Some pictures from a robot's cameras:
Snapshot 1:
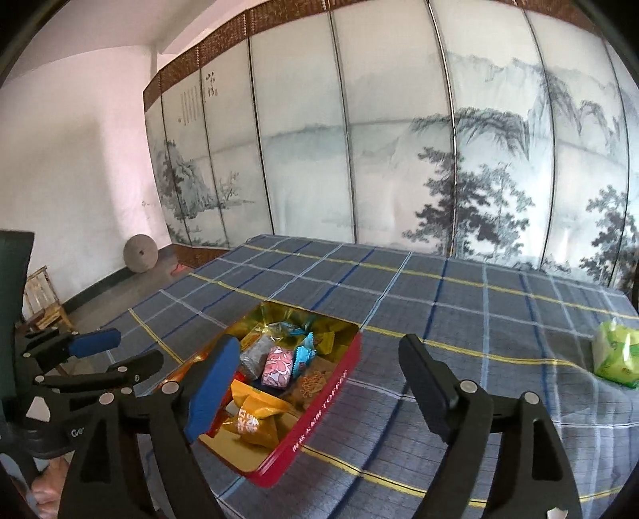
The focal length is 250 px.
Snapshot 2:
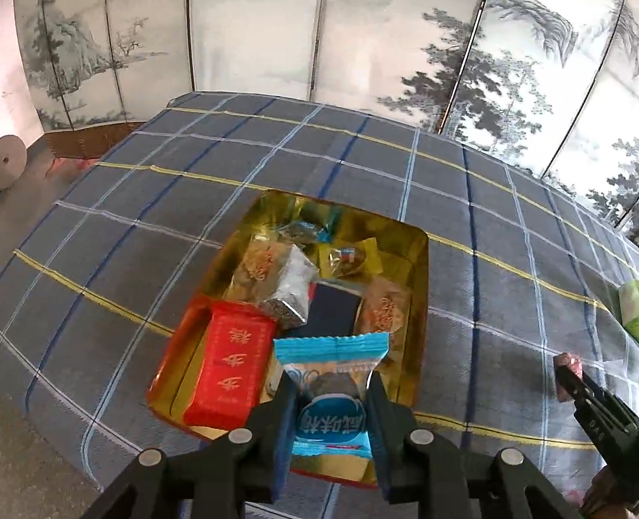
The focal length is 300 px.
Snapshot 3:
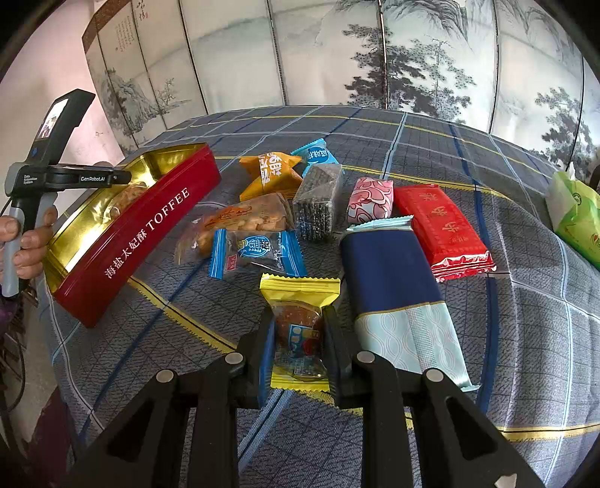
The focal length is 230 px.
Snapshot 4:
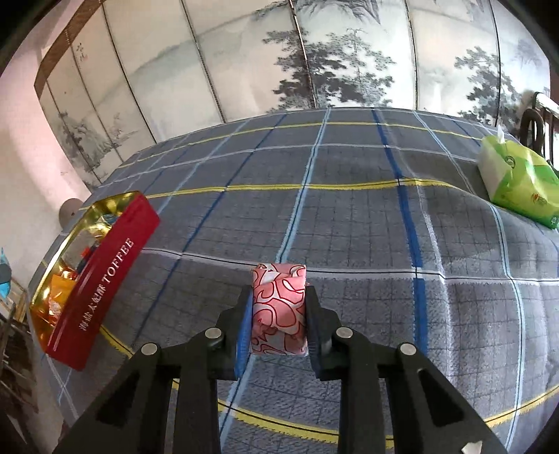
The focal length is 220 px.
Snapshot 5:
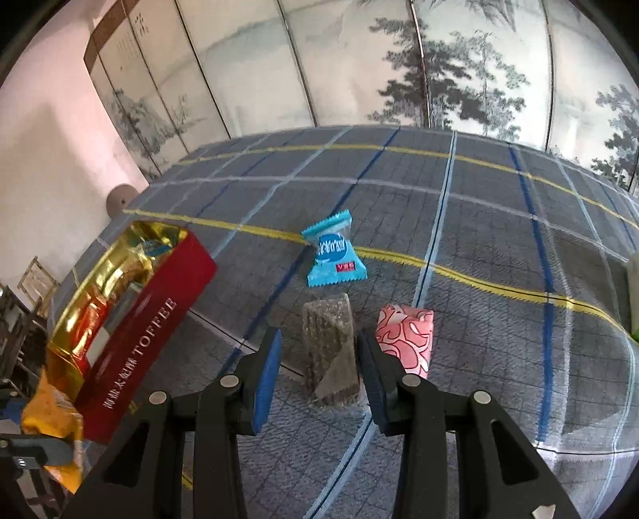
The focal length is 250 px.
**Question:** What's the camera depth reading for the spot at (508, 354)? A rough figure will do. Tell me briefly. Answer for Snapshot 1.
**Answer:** About 28 centimeters.

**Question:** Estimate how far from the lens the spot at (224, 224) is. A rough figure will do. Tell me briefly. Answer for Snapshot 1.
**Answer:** 165 centimeters or so.

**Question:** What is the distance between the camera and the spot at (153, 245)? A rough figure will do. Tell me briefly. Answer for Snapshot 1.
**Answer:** Estimated at 255 centimeters.

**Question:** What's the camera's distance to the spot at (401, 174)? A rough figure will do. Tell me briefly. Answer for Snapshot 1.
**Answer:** About 98 centimeters from the camera.

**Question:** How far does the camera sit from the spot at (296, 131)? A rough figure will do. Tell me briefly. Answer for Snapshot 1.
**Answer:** 111 centimeters or so.

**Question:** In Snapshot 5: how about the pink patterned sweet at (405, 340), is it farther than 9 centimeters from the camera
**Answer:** Yes

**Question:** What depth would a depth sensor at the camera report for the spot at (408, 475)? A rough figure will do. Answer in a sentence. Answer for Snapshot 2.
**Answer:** It's roughly 6 centimeters from the lens.

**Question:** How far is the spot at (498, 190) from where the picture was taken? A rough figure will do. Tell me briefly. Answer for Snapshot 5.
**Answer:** Around 22 centimeters.

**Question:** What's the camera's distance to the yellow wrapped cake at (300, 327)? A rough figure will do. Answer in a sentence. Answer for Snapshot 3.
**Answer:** It's roughly 10 centimeters from the lens.

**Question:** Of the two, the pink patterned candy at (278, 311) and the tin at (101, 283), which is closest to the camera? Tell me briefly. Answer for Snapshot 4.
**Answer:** Should be the pink patterned candy.

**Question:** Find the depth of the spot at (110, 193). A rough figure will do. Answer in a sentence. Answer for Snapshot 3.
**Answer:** It's 25 centimeters away.

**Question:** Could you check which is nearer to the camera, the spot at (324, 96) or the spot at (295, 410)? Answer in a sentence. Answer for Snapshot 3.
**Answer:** The spot at (295, 410) is closer to the camera.

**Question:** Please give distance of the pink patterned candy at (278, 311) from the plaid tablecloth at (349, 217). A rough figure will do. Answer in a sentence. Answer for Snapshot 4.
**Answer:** My estimate is 12 centimeters.

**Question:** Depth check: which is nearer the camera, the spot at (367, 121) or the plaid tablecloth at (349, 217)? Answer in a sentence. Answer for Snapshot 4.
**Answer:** The plaid tablecloth at (349, 217) is nearer the lens.

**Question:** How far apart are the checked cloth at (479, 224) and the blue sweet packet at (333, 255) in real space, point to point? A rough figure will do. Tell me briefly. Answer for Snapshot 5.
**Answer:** About 14 centimeters.

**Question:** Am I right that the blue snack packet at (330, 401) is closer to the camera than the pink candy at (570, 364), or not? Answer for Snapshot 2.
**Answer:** Yes

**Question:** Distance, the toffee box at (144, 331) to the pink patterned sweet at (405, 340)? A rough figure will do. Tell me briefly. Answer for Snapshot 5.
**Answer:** Just about 20 centimeters.

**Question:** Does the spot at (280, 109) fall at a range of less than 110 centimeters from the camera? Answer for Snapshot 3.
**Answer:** Yes

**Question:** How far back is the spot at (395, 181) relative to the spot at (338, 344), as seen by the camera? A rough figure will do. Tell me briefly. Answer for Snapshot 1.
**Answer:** Approximately 65 centimeters.

